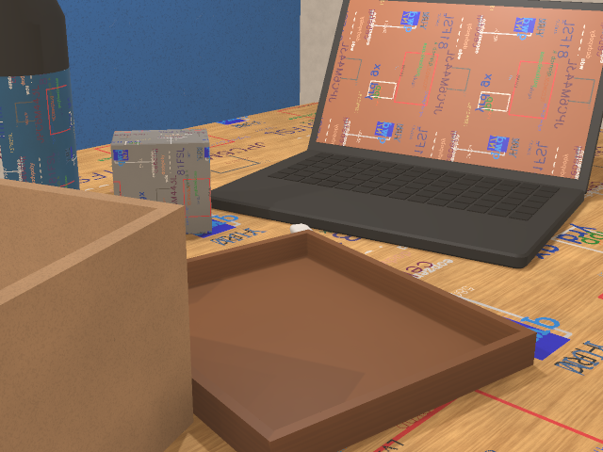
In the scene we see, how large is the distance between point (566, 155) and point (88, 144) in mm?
673

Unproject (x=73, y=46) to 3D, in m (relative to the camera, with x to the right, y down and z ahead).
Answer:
(-0.308, -0.243, 1.131)

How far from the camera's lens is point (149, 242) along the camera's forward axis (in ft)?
1.234

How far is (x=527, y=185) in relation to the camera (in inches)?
31.96

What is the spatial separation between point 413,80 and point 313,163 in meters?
0.143

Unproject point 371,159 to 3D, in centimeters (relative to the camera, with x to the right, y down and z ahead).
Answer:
(7.6, -7.2, 90.6)

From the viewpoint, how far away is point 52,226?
426mm

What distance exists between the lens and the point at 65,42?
59.7 centimetres

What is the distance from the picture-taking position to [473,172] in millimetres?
856

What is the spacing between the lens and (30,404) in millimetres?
315

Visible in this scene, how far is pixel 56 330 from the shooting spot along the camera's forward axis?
32.3 centimetres

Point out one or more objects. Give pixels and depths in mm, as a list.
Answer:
- laptop (446, 128): 877 mm
- tray (331, 345): 517 mm

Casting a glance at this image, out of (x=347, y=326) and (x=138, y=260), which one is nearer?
(x=138, y=260)

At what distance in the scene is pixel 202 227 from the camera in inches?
28.05

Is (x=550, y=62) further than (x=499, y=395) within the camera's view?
Yes

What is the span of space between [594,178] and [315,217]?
0.343m

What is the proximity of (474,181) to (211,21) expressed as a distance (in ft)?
2.061

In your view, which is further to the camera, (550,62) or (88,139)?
(88,139)
